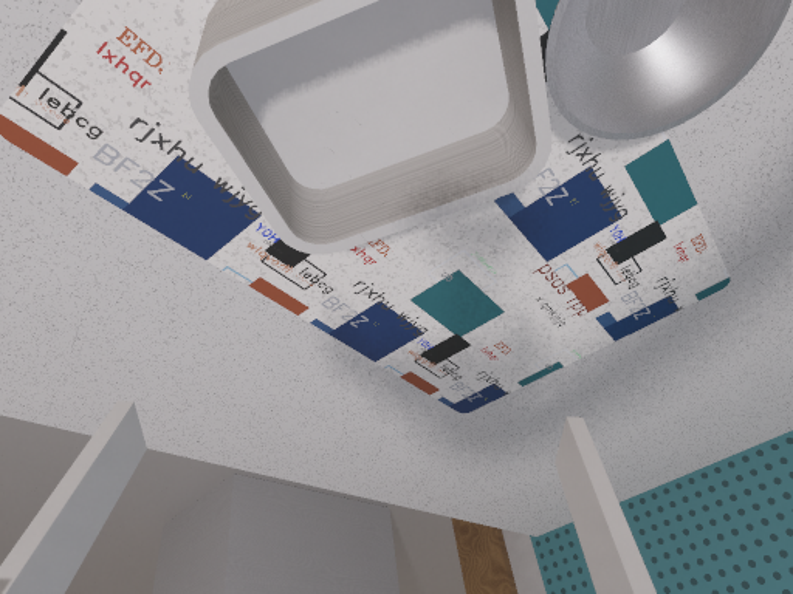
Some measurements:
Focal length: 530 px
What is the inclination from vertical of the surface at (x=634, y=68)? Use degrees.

46°.

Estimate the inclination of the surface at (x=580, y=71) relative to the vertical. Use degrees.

43°.

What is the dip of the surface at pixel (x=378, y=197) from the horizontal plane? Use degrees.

90°.

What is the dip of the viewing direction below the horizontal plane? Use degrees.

42°.

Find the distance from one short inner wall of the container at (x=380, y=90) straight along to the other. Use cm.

12.5 cm.

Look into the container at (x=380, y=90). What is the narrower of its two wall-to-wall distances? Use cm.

10.0 cm.

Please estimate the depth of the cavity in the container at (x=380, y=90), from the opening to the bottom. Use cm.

4.8 cm.

